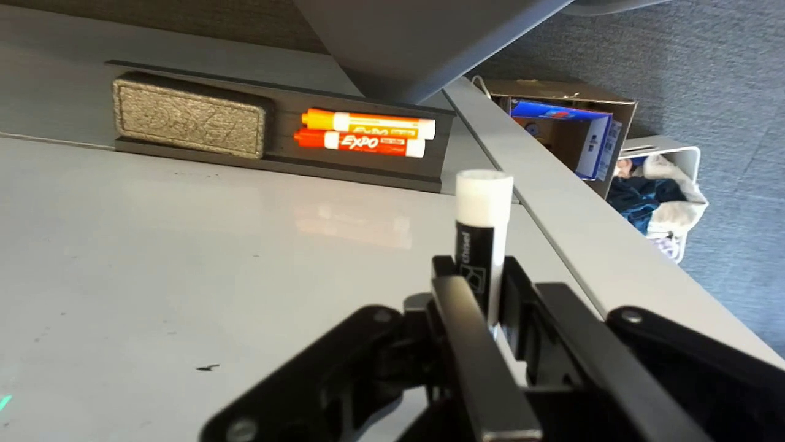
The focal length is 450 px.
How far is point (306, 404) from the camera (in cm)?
8.5
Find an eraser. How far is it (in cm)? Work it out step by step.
Pixel: (189, 116)
Edges: (113, 102), (270, 127)
Span in pixels = √((270 - 113)² + (127 - 102)²) = 159 px
Actual span ≈ 13.1 cm
Distance from the camera = focal length × actual span / span in pixels = 450 × 13.1 / 159 = 37.1 cm
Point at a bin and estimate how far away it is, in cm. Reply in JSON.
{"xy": [671, 145], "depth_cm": 131.5}
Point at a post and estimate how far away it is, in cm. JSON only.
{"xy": [604, 245], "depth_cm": 40.0}
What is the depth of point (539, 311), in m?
0.131
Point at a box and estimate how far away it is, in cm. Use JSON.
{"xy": [554, 89], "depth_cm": 117.4}
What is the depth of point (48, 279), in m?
0.246
